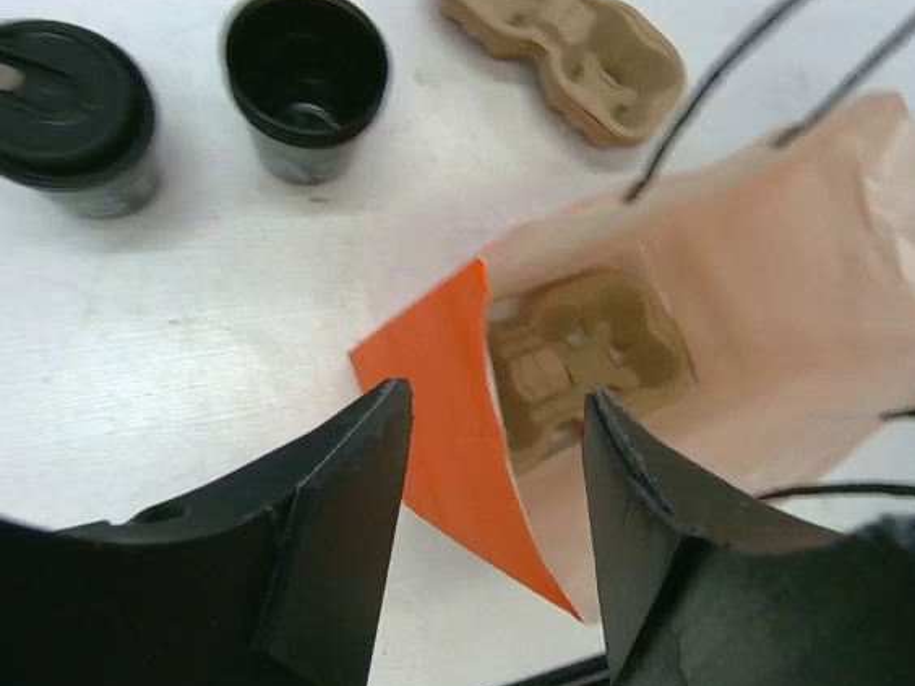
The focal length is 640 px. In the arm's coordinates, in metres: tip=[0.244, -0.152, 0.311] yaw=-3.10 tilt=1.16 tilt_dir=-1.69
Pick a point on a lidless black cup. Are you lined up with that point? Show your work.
Lidless black cup: at (304, 57)
Going straight down, the gripper lands at: (358, 450)
Offset right in the picture ≈ -0.057 m
Offset up in the picture ≈ 0.236 m
Picture right, in the arm's axes = (cos(yaw), sin(yaw)) = (cos(-3.10), sin(-3.10)) = (-0.999, -0.042)
Picture up, in the arm's axes = (-sin(yaw), cos(yaw)) = (0.042, -0.999)
Move = offset right × picture right + offset up × picture up = -0.057 × (-0.999, -0.042) + 0.236 × (0.042, -0.999) = (0.067, -0.233) m
Target = tip + move = (0.244, -0.152) + (0.067, -0.233) = (0.311, -0.385) m
Length of the move = √(0.067² + (-0.233)²) = 0.242 m
Lined up (within 0.02 m)? 0.242 ≥ 0.02, so no
